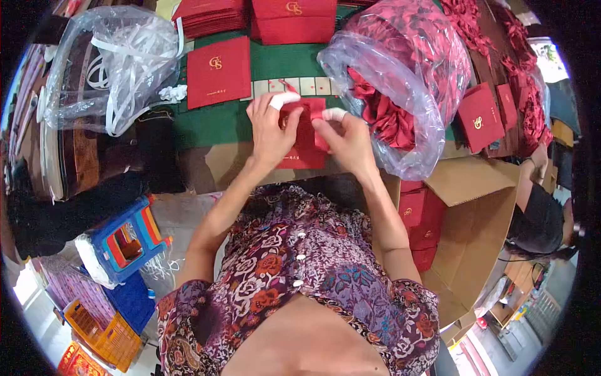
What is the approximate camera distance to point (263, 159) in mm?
311

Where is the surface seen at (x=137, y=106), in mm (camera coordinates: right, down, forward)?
(-290, -151, 252)

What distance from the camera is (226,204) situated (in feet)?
1.105

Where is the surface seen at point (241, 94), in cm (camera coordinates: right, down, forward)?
(-10.1, -18.2, 34.2)

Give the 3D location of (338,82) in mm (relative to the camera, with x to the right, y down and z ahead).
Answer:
(91, -206, 336)

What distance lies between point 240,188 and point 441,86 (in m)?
0.435

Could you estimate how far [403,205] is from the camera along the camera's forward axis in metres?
0.607

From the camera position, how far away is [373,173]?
283 millimetres

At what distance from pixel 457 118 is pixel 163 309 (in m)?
0.742

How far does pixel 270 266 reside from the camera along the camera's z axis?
9.50 inches

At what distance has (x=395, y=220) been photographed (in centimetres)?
32.6

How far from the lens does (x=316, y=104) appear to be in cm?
33.3

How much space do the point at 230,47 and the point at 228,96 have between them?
113 mm

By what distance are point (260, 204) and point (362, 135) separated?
309mm

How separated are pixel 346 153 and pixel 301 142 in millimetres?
116

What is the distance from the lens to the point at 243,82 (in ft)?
1.098

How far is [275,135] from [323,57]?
0.643ft

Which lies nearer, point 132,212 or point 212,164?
point 212,164

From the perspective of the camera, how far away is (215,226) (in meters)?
0.339
